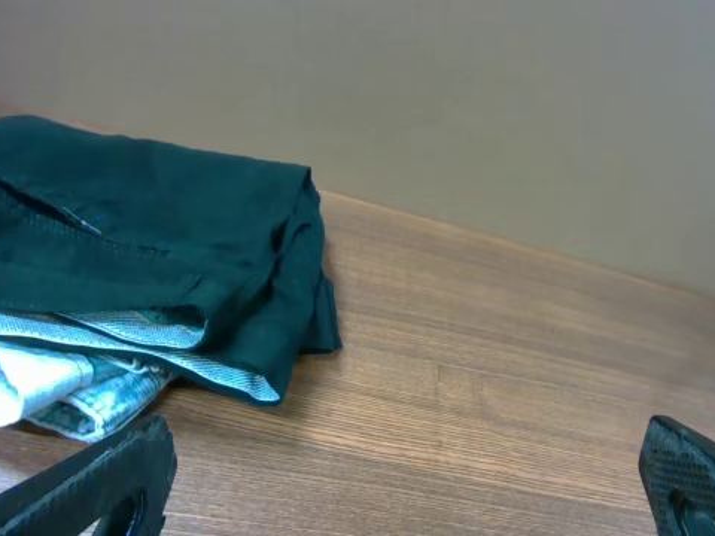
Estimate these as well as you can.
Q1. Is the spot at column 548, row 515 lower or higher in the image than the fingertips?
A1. lower

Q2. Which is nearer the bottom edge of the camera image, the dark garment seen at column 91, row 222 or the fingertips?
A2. the fingertips

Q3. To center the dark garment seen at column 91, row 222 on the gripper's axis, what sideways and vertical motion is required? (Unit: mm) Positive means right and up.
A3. (-204, -36)

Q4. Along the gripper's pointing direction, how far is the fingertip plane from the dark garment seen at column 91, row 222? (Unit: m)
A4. 0.216

